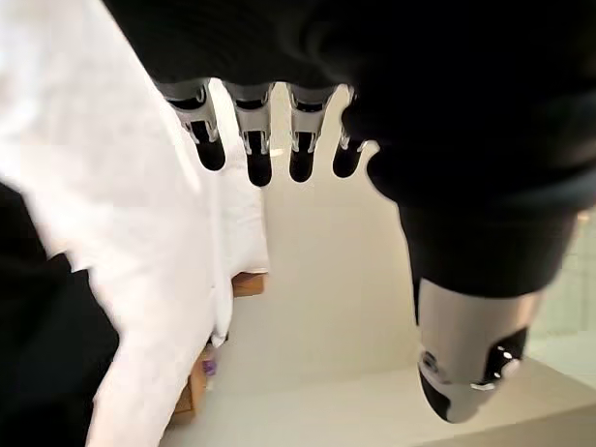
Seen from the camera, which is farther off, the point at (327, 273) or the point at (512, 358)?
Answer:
point at (327, 273)
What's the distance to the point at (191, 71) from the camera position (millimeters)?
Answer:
87
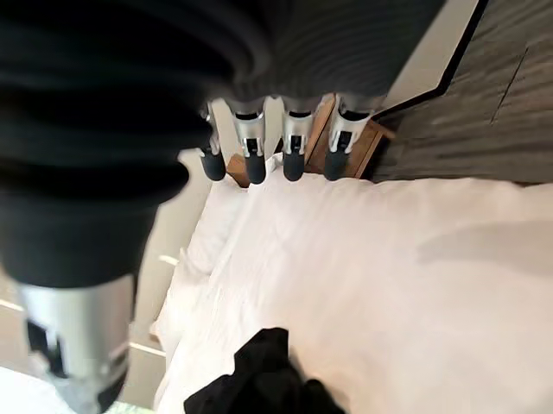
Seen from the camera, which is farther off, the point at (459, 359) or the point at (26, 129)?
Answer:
point at (459, 359)
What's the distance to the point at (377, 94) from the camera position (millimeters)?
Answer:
87
